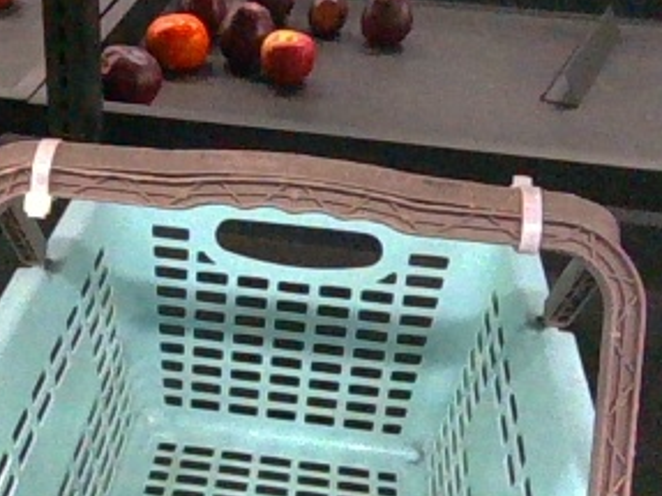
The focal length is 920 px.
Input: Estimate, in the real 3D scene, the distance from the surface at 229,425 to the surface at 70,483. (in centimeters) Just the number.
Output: 16.8
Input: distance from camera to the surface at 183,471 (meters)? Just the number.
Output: 0.624
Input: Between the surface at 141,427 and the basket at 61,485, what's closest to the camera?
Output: basket at 61,485
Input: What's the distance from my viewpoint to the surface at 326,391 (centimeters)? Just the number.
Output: 64.4
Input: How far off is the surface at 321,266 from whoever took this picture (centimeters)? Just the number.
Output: 60.0
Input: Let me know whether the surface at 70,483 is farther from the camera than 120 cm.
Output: No
